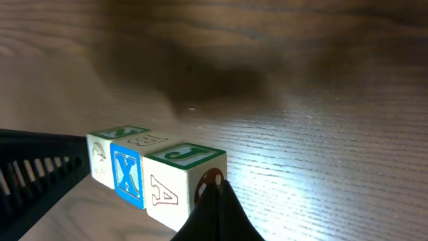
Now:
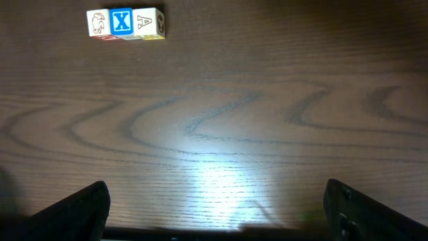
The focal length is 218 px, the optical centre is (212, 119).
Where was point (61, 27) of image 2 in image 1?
[122, 122]
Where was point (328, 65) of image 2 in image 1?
out of view
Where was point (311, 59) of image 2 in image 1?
out of view
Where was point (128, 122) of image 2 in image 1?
out of view
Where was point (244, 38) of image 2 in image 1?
out of view
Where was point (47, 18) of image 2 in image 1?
[108, 107]
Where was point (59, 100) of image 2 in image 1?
[116, 205]
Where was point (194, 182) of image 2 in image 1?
out of view
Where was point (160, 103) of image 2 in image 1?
out of view
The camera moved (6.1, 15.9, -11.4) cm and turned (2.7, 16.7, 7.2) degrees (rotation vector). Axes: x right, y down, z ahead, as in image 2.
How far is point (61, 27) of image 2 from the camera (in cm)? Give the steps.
In image 1: (122, 122)
Lens distortion: small
With the camera's turn undone = (122, 122) rotated by (-2.7, -16.7, -7.2) degrees = (36, 152)
Shift in y = 152 − 27 = 125 px
Pixels from centre = 152 − 119 = 33 px
Depth = (focal length × move down − pixels from centre × move ahead) / shift = (218 × 15.9 − 33 × (-11.4)) / 125 = (3466.2 − (-376.2)) / 125 = 3842.4 / 125 = 30.7 cm
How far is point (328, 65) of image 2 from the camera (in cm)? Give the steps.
In image 1: out of view, so can't triangulate
Depth ≈ 26.3 cm
